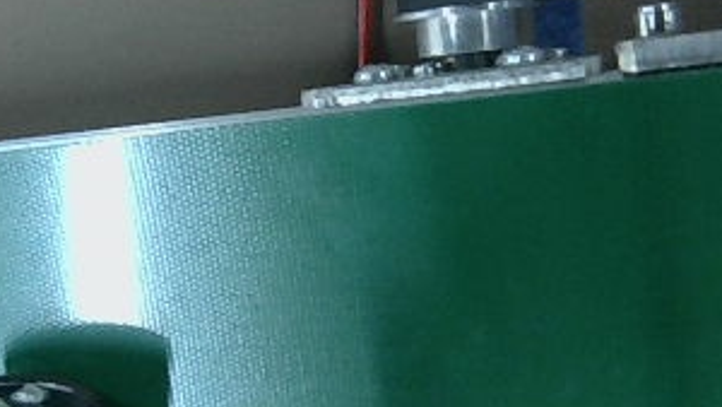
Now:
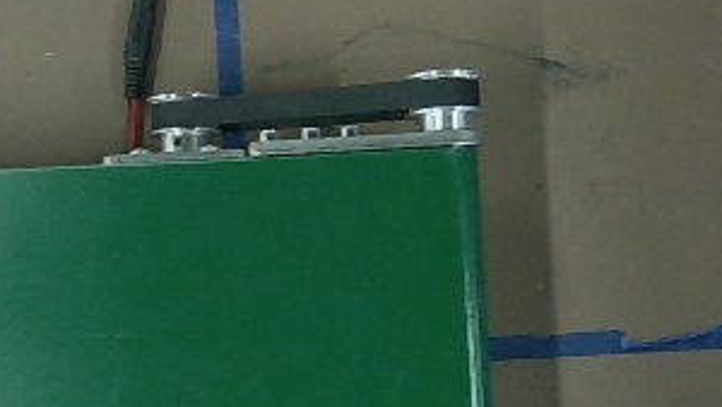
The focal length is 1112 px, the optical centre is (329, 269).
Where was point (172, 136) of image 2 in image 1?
[439, 25]
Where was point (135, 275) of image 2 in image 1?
[382, 335]
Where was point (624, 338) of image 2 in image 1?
out of view
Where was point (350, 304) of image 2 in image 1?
out of view
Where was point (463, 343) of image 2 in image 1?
out of view
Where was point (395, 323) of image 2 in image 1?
out of view
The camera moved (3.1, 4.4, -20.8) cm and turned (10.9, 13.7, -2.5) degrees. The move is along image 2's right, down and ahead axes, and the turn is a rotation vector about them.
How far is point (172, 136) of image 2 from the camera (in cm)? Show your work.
In image 1: (439, 25)
Lens distortion: small
With the camera's turn undone = (439, 25) rotated by (-10.9, -13.7, 2.5) degrees = (177, 240)
Shift in y = 240 − 136 = 104 px
Pixels from centre = 240 − 269 = -29 px
Depth = (focal length × move down − pixels from centre × move ahead) ÷ shift = (1112 × 4.4 − (-29) × (-20.8)) ÷ 104 = (4892.8 − 603.2) ÷ 104 = 4289.6 ÷ 104 = 41.2 cm
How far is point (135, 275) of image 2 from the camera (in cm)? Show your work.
In image 1: (382, 335)
Lens distortion: small
With the camera's turn undone = (382, 335) rotated by (-10.9, -13.7, 2.5) degrees = (102, 553)
Shift in y = 553 − 275 = 278 px
Pixels from centre = 553 − 269 = 284 px
Depth = (focal length × move down − pixels from centre × move ahead) ÷ shift = (1112 × 4.4 − 284 × (-20.8)) ÷ 278 = (4892.8 − (-5907.2)) ÷ 278 = 10800 ÷ 278 = 38.8 cm
